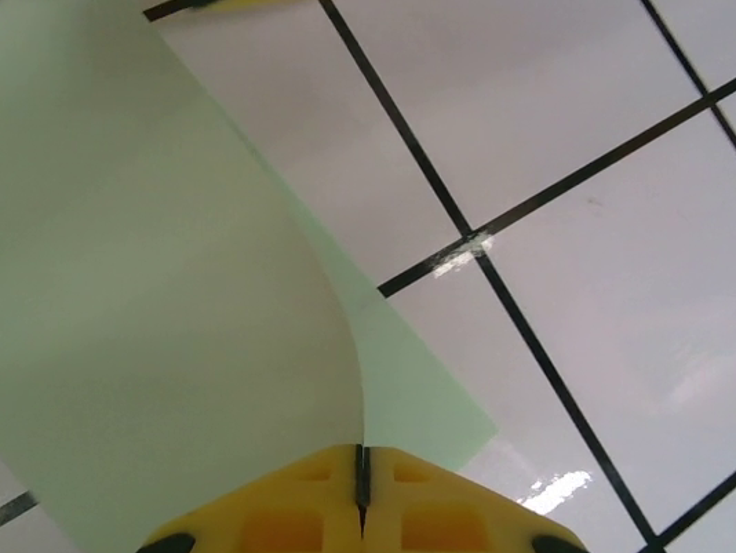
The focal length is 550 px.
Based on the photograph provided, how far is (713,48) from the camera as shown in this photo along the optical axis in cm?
18.6

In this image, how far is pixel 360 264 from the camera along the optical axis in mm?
151

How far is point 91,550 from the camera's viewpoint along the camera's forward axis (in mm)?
127

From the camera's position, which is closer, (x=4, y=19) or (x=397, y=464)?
(x=397, y=464)

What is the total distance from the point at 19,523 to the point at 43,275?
0.06m

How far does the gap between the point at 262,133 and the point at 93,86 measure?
4.7 centimetres

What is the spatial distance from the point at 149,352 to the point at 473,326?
8.7 centimetres

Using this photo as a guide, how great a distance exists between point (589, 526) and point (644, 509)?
0.058 feet

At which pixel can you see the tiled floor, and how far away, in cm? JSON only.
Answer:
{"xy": [634, 149], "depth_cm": 17.4}

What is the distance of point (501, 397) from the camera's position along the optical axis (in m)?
0.15

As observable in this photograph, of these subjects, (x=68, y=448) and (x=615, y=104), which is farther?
(x=615, y=104)

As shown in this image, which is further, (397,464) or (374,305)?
(374,305)

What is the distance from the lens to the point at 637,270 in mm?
167

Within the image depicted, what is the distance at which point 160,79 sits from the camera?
0.15m

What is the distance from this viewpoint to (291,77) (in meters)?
0.16

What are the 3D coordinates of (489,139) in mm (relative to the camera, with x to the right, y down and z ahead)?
(37, -41, 165)

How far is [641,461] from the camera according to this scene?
15.7 centimetres

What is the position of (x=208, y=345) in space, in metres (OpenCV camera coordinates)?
(-0.041, 0.018, 0.140)
